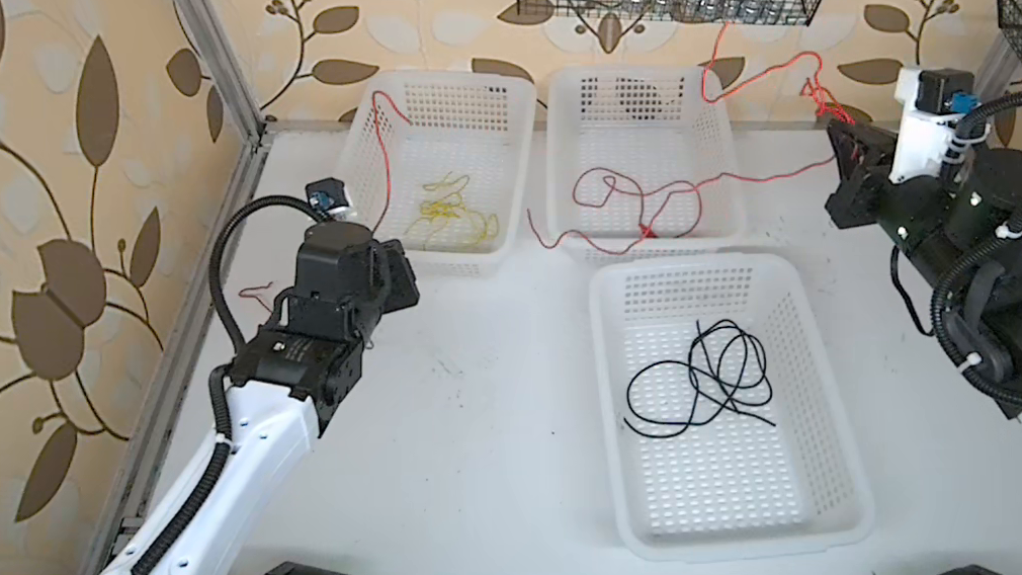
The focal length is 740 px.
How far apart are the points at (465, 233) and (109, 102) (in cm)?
47.8
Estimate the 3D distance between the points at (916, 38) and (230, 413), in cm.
105.2
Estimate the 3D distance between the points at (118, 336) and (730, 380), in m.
0.754
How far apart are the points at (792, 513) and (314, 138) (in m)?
0.897
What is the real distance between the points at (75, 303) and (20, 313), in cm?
8.5
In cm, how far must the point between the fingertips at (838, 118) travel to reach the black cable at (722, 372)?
38.2
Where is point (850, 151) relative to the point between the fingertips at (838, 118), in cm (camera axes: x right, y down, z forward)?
0.5, 3.1, -1.5
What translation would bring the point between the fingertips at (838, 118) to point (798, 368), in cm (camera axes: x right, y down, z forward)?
2.7, 27.5, 20.0
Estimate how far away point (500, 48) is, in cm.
113.7
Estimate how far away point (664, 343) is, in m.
0.972
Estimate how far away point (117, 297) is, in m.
0.922
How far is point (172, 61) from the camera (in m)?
1.043
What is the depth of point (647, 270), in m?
0.930
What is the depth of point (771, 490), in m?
0.855
